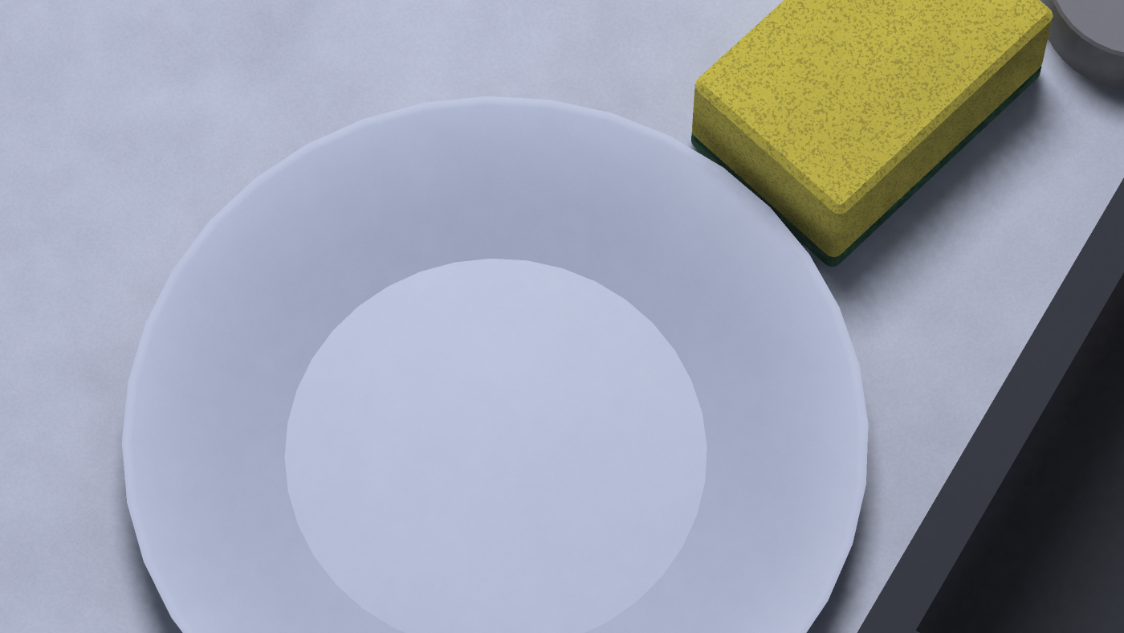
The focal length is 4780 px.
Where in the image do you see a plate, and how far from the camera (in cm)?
(495,391), 136.4 cm

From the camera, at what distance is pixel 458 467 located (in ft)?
4.44

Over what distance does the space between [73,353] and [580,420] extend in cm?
14.7

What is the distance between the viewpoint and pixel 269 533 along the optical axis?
52.86 inches

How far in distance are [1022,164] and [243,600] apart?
0.26 m

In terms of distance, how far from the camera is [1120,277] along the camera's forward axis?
1301 mm

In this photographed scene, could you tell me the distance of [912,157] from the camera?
1362 millimetres

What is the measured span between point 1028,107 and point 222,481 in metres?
0.26

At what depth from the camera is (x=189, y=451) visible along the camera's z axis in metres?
1.35

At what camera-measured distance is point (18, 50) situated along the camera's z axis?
4.625 ft

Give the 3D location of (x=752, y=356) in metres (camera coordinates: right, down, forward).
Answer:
(0.054, 0.011, 1.361)

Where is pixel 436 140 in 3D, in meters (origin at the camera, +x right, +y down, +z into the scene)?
(-0.036, -0.051, 1.381)

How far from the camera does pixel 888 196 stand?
4.500 feet

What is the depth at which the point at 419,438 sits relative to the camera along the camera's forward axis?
1.36 meters

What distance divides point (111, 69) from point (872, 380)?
24.2cm
